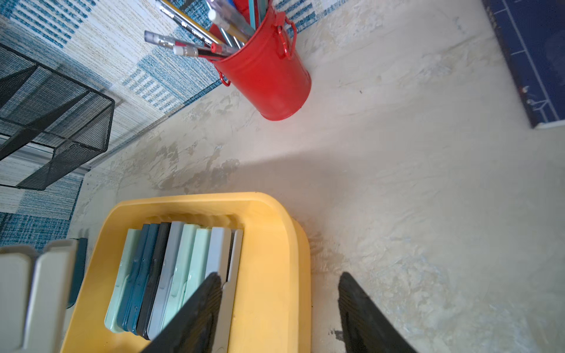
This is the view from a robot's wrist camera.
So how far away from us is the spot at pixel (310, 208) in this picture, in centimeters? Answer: approx. 23.5 centimeters
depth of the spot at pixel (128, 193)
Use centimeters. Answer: approx. 46.8 centimeters
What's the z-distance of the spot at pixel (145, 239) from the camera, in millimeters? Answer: approx. 314 millimeters
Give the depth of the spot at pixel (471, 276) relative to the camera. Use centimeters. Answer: approx. 15.4 centimeters
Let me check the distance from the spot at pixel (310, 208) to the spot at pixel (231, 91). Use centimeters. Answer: approx. 27.0 centimeters
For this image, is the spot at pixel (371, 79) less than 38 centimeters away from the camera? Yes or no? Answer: yes
